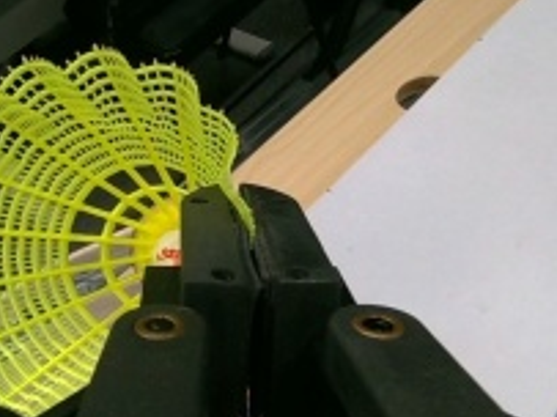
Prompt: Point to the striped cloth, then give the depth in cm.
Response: Not in the image

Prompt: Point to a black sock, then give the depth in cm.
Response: Not in this picture

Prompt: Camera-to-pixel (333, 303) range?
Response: 8.6 centimeters

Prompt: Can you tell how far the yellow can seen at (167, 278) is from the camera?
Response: Not in this picture

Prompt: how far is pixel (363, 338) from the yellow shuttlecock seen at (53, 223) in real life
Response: 11.5 centimeters

